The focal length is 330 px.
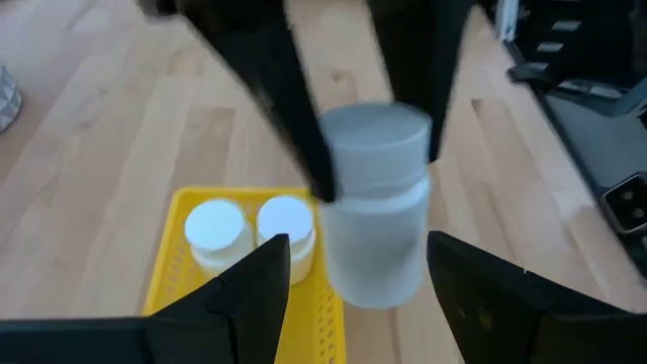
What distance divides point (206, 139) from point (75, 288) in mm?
168

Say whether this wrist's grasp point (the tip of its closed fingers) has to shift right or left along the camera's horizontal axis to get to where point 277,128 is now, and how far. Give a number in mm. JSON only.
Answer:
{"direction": "left", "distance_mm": 24}

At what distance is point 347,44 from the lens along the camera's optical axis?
1.490 feet

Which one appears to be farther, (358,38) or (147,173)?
(358,38)

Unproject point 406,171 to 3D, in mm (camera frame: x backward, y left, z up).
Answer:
(-95, -24, 4)

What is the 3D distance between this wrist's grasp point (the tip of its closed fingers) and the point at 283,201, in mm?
111

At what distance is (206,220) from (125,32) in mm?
371

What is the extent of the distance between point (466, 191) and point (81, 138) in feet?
1.261

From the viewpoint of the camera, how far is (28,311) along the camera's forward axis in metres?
0.228

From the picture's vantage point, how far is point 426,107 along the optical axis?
0.343 ft

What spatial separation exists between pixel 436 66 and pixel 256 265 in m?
0.077

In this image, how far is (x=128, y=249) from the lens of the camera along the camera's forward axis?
0.260 meters

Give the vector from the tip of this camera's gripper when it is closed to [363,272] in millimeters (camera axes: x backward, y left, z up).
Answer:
(-7, -3, -12)

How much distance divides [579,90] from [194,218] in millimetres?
1440

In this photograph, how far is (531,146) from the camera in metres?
0.369

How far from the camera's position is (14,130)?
1.044 feet

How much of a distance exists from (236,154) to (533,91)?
389 millimetres

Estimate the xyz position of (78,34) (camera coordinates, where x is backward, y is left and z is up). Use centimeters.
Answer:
(-41.4, 31.7, 19.3)

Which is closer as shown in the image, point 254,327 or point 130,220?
point 254,327

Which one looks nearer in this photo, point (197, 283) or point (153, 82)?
point (197, 283)

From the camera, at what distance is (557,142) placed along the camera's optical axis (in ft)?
1.236

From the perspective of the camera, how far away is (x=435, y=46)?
9.5 centimetres

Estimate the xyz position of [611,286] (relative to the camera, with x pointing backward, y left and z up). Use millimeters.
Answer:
(-278, -245, -87)

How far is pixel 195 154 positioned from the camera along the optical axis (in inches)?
12.63

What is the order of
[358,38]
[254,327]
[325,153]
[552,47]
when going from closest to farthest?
[254,327] < [325,153] < [358,38] < [552,47]

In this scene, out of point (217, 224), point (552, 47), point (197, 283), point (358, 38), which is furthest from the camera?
point (552, 47)

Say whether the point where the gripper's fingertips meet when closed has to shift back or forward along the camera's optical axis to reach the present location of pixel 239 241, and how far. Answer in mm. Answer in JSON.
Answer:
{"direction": "forward", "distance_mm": 90}
